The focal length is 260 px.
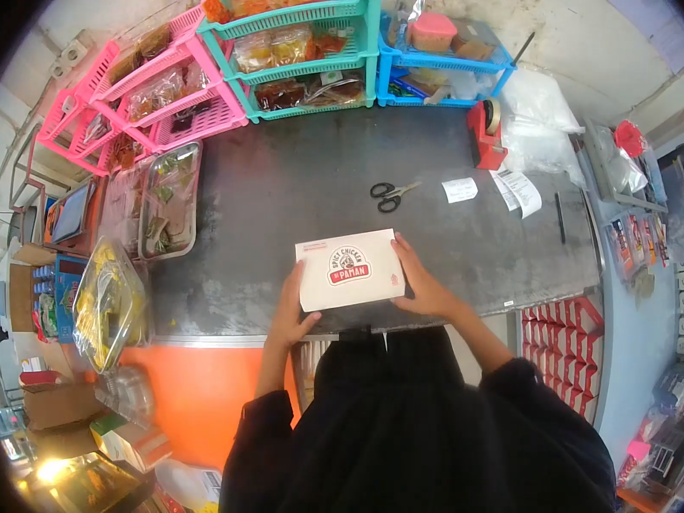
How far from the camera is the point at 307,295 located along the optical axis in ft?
1.427

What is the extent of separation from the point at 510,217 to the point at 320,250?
1.409 ft

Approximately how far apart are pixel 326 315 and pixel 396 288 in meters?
0.164

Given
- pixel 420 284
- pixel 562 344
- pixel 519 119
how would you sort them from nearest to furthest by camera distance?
pixel 420 284 < pixel 519 119 < pixel 562 344

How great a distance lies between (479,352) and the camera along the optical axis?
35.6 centimetres

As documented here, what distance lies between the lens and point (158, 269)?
53.3 cm

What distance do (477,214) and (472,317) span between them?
0.251 metres

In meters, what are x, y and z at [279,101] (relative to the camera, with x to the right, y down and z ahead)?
(-0.161, -0.386, 0.561)

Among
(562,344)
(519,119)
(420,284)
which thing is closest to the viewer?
(420,284)

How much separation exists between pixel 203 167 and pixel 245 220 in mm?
213

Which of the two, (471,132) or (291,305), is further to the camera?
(471,132)

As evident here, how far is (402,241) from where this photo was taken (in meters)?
0.451

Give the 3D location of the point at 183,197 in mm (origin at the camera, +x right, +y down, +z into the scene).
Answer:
(-402, -151, 563)

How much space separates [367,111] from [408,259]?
15.44 inches

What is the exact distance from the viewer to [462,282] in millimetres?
491

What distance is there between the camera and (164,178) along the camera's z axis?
1.884 ft

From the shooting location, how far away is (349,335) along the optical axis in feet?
1.587

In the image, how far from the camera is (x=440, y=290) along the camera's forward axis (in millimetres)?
398

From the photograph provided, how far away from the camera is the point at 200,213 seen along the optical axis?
555mm

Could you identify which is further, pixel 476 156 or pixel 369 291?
pixel 476 156

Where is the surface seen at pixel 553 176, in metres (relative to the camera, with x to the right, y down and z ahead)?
(0.553, -0.220, 0.504)

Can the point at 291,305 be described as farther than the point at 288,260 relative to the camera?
No

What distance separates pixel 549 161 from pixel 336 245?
605mm
